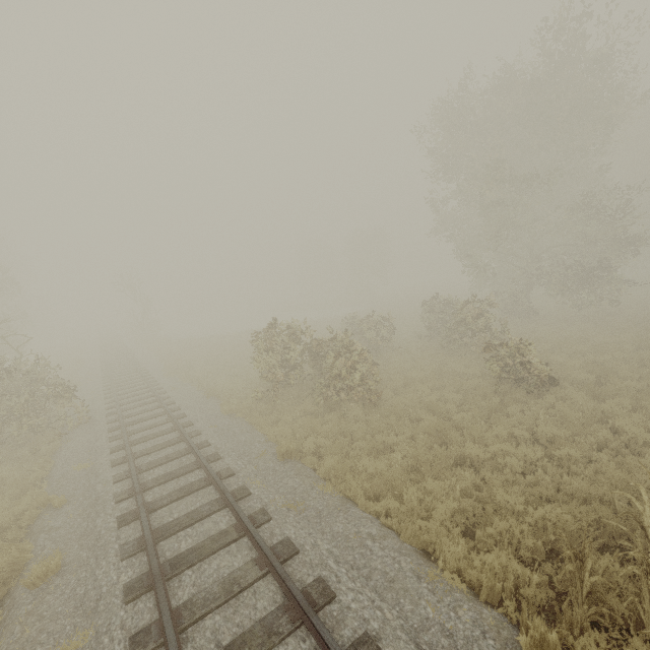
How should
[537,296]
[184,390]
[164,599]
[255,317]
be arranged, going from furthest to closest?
[255,317]
[537,296]
[184,390]
[164,599]

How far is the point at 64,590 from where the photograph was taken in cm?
555

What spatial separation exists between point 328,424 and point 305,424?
2.54 feet

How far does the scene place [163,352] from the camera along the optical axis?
29.0 metres

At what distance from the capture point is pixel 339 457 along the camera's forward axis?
876cm

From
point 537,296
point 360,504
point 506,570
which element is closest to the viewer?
point 506,570

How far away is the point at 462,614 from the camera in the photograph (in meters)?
4.35

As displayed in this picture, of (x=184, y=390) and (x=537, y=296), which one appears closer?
(x=184, y=390)

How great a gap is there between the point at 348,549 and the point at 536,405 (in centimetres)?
781

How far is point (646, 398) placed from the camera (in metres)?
9.23

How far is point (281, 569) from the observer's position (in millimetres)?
4949

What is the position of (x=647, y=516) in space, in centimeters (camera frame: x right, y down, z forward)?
(472, 280, 476)

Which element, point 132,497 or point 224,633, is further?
point 132,497

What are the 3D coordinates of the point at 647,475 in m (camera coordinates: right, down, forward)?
(6.36, 2.98, 6.41)

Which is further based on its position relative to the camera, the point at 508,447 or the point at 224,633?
the point at 508,447

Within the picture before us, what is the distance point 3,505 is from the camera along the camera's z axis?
8281mm

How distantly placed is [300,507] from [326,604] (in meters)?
2.32

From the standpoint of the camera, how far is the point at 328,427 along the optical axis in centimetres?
1025

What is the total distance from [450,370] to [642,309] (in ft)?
52.0

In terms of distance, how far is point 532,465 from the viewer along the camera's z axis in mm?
7570

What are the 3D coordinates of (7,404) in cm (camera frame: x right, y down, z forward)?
(-1162, 292, 1190)
